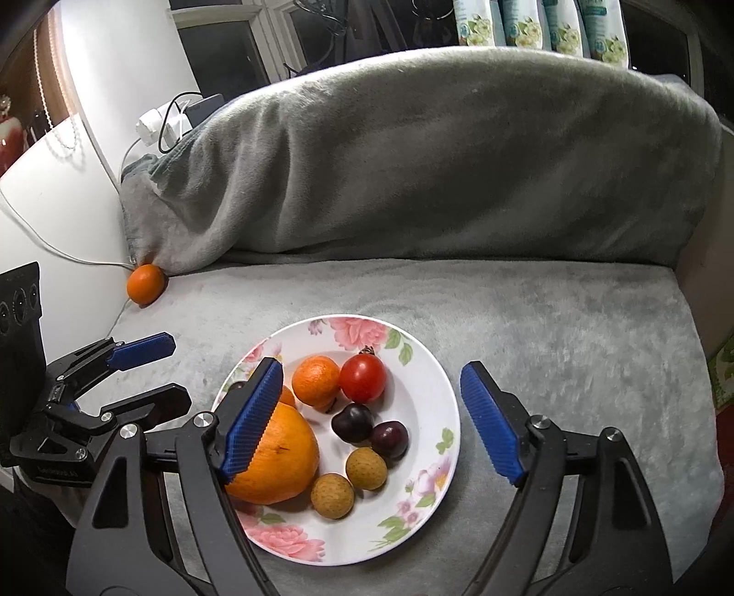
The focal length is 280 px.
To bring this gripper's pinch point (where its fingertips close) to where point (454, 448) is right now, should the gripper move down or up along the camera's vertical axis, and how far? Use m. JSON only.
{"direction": "down", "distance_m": 0.049}

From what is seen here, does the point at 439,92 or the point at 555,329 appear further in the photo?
the point at 555,329

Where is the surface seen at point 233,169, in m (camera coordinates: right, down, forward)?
(-0.150, -0.132, 0.265)

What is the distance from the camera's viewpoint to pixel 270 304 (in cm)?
29.4

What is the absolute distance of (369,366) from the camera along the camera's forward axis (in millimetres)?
177

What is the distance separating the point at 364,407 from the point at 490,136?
21.5 centimetres

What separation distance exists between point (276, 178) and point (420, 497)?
0.923 feet

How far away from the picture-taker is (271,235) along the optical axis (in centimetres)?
31.5

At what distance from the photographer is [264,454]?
0.126 meters

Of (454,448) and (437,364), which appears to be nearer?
(454,448)

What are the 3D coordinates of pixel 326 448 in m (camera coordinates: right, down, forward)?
(-0.030, 0.110, 0.173)

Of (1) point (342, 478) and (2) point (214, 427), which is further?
(1) point (342, 478)

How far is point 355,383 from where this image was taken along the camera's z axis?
0.173 m

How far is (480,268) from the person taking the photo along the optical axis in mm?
255

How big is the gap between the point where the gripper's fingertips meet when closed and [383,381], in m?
0.054

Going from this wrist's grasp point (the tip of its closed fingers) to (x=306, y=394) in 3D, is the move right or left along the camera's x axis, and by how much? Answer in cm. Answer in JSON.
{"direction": "left", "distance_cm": 4.4}

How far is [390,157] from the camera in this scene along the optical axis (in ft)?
0.700

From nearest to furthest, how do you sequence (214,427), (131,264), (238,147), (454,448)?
(214,427)
(454,448)
(238,147)
(131,264)

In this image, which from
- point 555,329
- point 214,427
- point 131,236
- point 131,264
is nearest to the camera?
point 214,427

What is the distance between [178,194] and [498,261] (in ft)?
1.243

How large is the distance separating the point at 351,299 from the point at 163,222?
35.0 cm

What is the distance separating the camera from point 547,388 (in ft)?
0.532

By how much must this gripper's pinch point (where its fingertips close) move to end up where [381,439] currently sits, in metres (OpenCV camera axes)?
(0.006, 0.052, 0.021)

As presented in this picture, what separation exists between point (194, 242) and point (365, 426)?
1.175 ft

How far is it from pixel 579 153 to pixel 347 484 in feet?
0.942

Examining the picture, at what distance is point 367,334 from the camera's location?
0.205 metres

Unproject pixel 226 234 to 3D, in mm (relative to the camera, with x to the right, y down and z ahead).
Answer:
(-177, -68, 314)
